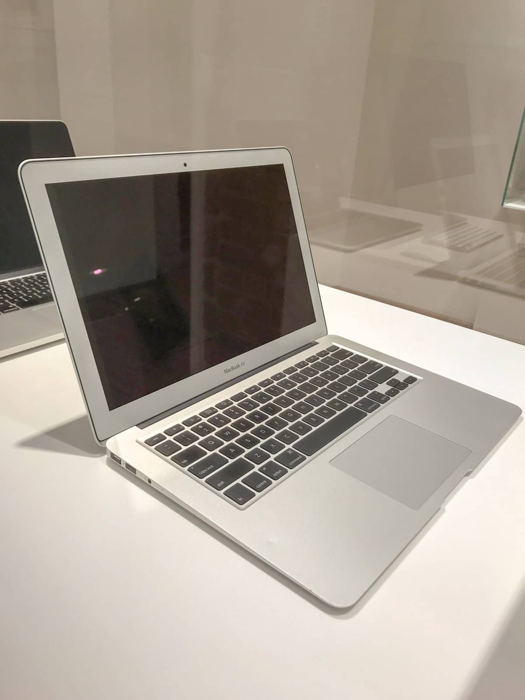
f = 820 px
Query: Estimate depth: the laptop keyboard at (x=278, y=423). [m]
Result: 0.608 meters
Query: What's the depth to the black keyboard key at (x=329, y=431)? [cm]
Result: 60.8 centimeters
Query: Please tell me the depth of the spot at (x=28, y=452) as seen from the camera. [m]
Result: 0.593 meters
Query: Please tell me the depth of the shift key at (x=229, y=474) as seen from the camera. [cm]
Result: 54.7 centimeters
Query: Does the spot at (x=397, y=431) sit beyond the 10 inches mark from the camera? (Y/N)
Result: Y
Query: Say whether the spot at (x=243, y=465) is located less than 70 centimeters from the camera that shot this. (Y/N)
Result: Y
